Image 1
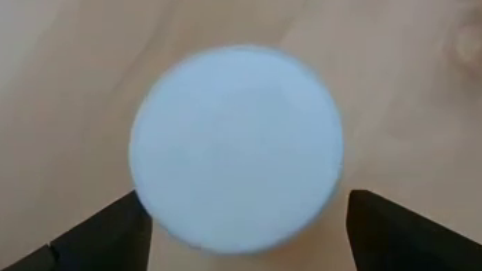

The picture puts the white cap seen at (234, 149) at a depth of 8.8 cm.
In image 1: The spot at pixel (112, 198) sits 15.9 cm from the camera.
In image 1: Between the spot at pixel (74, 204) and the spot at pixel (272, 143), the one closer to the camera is the spot at pixel (272, 143).
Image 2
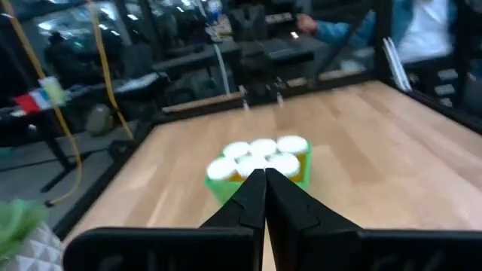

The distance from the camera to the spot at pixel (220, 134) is 63.3 cm.
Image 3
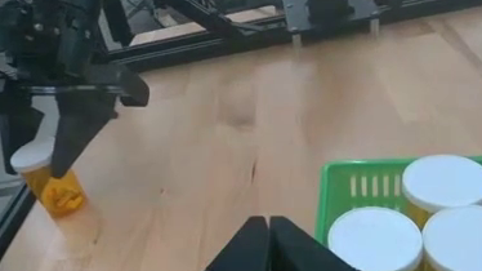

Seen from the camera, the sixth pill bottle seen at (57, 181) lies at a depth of 37.7 cm.
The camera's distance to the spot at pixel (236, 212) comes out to 34.4 cm.
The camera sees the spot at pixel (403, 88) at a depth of 45.1 cm.
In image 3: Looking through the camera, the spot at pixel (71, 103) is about 36.0 cm away.
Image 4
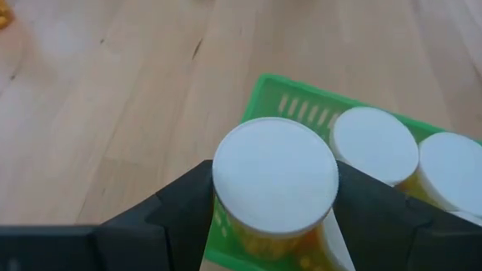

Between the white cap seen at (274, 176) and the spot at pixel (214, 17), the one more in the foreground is the white cap seen at (274, 176).
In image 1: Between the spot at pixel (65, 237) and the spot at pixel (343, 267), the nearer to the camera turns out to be the spot at pixel (65, 237).
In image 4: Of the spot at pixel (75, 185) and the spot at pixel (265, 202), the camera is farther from the spot at pixel (75, 185).
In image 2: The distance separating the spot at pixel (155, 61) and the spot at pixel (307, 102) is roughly 78.4 cm.
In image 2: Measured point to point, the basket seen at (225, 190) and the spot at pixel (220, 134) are 29.8 cm apart.
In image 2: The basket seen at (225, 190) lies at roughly 34.9 cm from the camera.
